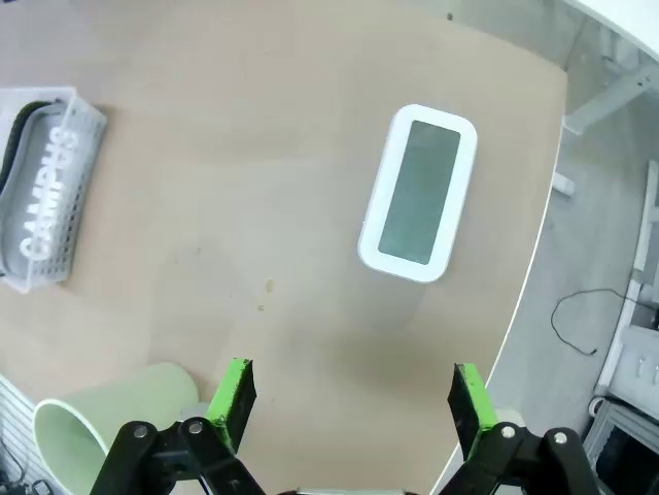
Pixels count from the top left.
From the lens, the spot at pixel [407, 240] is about 0.28 m away.
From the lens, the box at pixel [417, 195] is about 0.28 m away.
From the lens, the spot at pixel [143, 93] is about 0.35 m away.
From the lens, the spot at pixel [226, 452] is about 0.08 m away.
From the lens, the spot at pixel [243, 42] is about 0.34 m away.
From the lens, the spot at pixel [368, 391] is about 0.32 m away.
